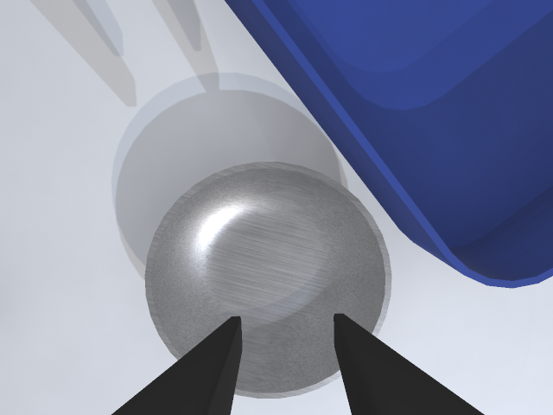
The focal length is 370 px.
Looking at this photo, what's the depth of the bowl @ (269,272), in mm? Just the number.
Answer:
198
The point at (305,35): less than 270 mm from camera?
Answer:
Yes
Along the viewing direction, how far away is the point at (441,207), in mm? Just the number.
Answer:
195
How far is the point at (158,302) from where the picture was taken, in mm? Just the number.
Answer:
180
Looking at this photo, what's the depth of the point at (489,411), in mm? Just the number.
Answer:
215
